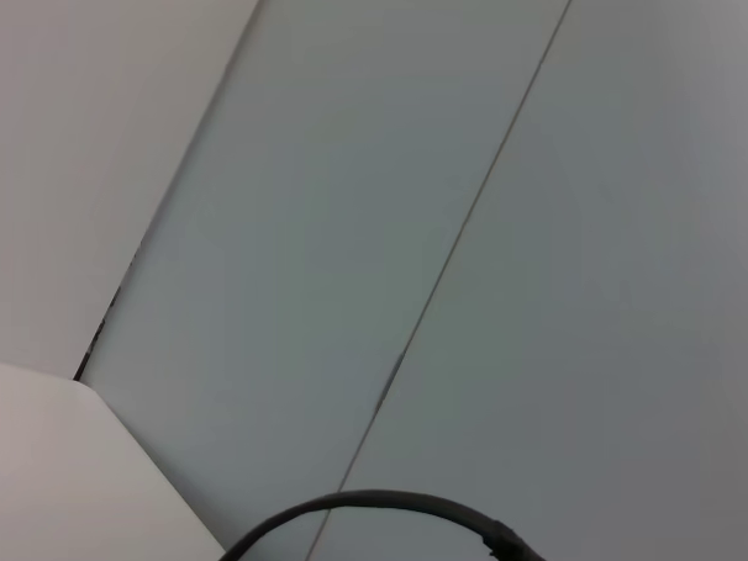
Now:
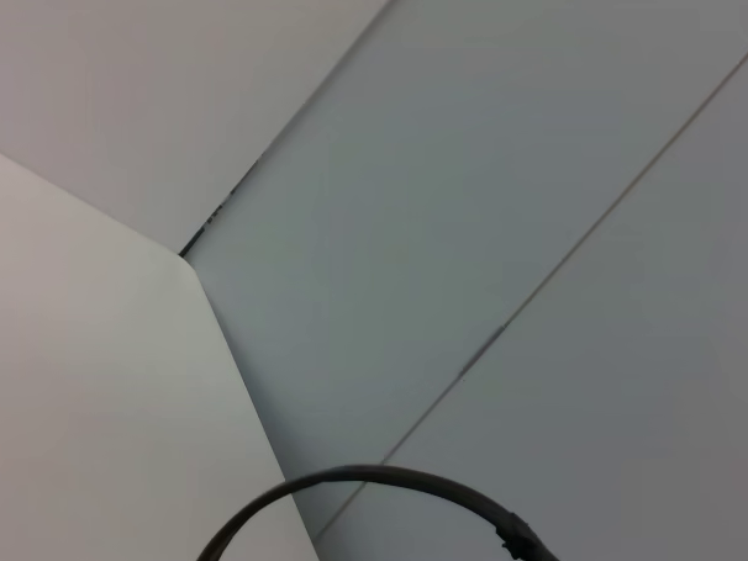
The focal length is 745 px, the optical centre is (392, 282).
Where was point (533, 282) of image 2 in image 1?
[417, 306]
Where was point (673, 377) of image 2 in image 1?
[555, 354]
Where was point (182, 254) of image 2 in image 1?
[76, 378]
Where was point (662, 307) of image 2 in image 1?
[530, 296]
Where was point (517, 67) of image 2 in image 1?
[350, 119]
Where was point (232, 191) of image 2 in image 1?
[112, 302]
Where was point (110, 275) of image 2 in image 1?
[7, 417]
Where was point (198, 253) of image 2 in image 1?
[92, 372]
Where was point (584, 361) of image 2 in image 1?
[479, 364]
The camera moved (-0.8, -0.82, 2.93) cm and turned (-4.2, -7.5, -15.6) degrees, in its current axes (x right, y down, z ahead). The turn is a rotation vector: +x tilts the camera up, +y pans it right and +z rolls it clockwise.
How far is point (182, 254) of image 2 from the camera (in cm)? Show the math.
Same point in image 1: (76, 378)
Lens distortion: small
Corrected for the turn = (76, 378) rotated by (4.2, 7.5, 15.6) degrees = (179, 249)
Disparity in y = 249 - 254 = -5 px, too small to triangulate
Depth by eye ≈ 84.4 cm
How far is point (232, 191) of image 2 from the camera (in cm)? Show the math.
Same point in image 1: (112, 302)
Lens distortion: small
Corrected for the turn = (112, 302) rotated by (4.2, 7.5, 15.6) degrees = (229, 188)
Disparity in x = 229 - 232 = -3 px, too small to triangulate
Depth by eye ≈ 83.1 cm
